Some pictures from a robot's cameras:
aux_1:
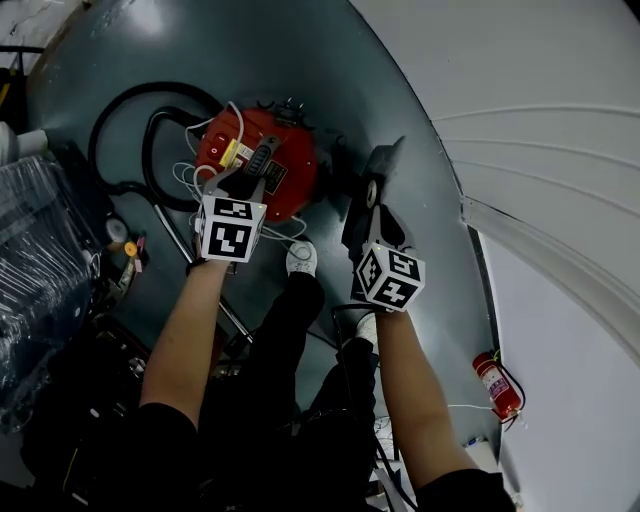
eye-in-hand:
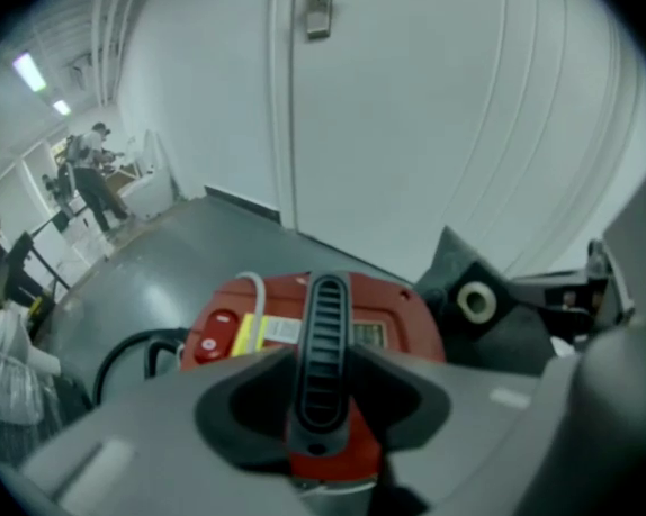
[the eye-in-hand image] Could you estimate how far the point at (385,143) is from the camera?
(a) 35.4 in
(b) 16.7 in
b
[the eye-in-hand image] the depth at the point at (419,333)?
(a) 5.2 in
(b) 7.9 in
a
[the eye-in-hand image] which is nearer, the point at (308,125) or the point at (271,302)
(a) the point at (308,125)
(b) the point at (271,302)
b
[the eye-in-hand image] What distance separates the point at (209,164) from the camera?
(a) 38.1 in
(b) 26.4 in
a
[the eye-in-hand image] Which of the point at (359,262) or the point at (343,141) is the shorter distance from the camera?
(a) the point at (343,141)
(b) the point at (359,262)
a
